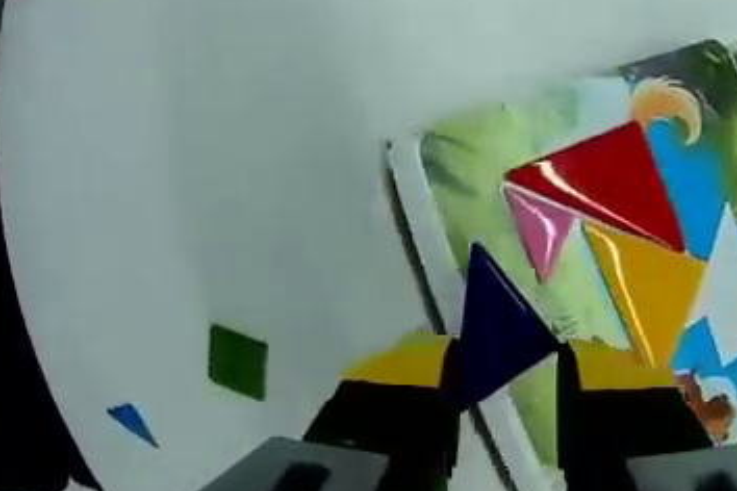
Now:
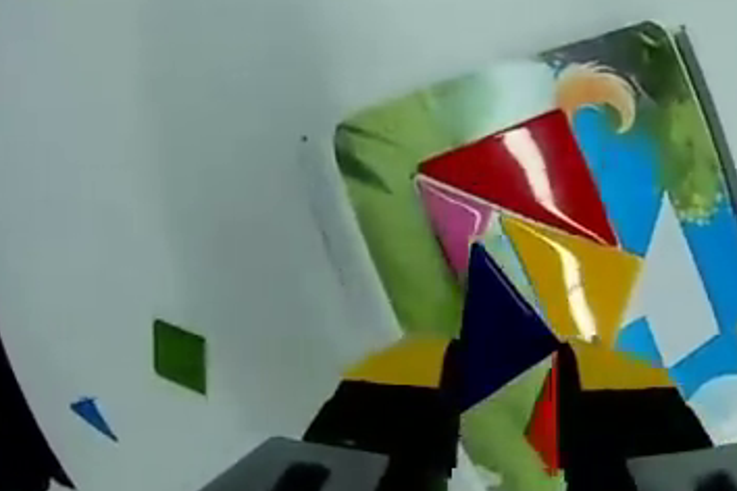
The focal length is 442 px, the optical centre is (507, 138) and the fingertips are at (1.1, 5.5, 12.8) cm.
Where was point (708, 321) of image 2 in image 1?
out of view
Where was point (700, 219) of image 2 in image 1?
out of view
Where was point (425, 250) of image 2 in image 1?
[511, 256]
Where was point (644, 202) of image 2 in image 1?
[708, 210]
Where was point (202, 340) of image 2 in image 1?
[264, 346]
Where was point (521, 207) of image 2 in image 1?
[600, 213]
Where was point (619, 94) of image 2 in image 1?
[687, 107]
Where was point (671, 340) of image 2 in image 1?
[728, 339]
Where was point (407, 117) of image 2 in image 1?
[490, 126]
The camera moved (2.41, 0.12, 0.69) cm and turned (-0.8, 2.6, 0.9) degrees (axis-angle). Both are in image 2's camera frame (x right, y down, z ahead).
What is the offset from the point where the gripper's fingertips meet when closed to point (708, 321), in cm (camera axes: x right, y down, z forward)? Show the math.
Match in image 1: out of view, so can't triangulate
Depth ≈ 17.3 cm
Right of the camera ≈ 9.2 cm
Down from the camera ≈ 8.3 cm
Offset = (right, down, depth) - fingertips = (9.2, 8.3, 17.3) - (1.1, 5.5, 12.8) = (8.1, 2.8, 4.5) cm
Is that point where the fingertips would close? no
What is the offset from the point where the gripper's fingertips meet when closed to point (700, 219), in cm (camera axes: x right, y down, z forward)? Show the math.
Match in image 1: out of view, so can't triangulate
Depth ≈ 17.9 cm
Right of the camera ≈ 8.5 cm
Down from the camera ≈ 3.6 cm
Offset = (right, down, depth) - fingertips = (8.5, 3.6, 17.9) - (1.1, 5.5, 12.8) = (7.4, -1.9, 5.1) cm
Is that point where the fingertips would close? no
